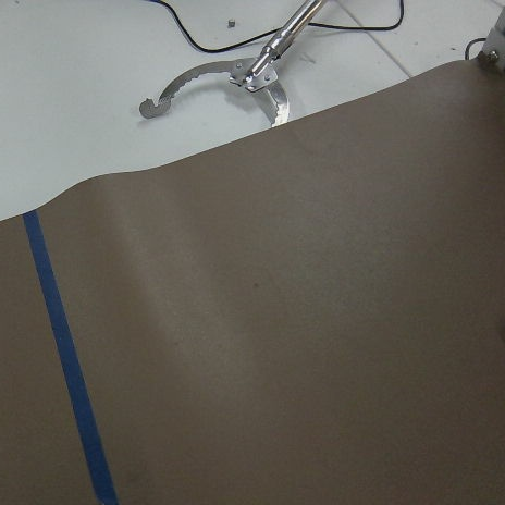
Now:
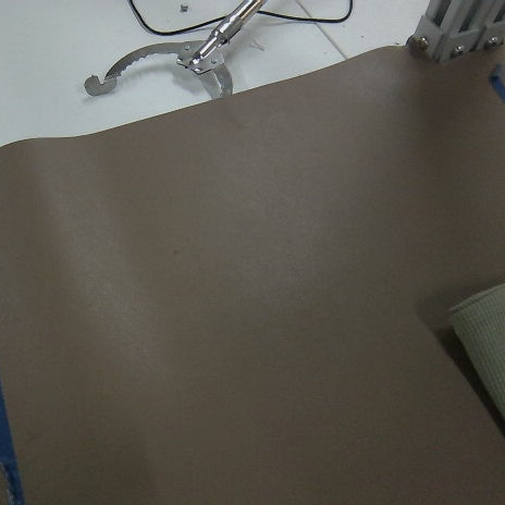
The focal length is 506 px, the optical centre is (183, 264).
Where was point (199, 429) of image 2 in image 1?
[296, 468]
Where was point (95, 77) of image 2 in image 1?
[149, 101]
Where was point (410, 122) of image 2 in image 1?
[485, 140]
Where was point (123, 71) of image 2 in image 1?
[176, 92]
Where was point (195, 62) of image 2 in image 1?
[248, 80]
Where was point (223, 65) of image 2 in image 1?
[277, 82]
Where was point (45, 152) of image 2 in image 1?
[118, 188]
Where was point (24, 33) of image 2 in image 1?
[75, 58]
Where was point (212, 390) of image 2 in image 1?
[306, 428]
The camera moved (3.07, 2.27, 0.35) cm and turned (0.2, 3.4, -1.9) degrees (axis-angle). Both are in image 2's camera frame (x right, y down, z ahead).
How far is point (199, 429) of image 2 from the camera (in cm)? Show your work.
In image 1: (296, 468)
Lens distortion: small
Without the rotation = (296, 468) rotated by (-0.2, -3.4, 1.9) degrees = (258, 471)
Shift in x = 258 - 199 = 59 px
Pixels from centre = 258 - 183 = 75 px
Depth = (focal length * move right - pixels from centre * move ahead) / shift = (506 * 3.07 - 75 * 0.35) / 59 = (1553.42 - 26.25) / 59 = 1527.17 / 59 = 25.9 cm
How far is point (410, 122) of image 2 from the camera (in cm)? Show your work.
In image 1: (485, 140)
Lens distortion: small
Without the rotation = (485, 140) rotated by (-0.2, -3.4, 1.9) degrees = (449, 155)
Shift in x = 449 - 410 = 39 px
Pixels from centre = 449 - 183 = 266 px
Depth = (focal length * move right - pixels from centre * move ahead) / shift = (506 * 3.07 - 266 * 0.35) / 39 = (1553.42 - 93.1) / 39 = 1460.32 / 39 = 37.4 cm
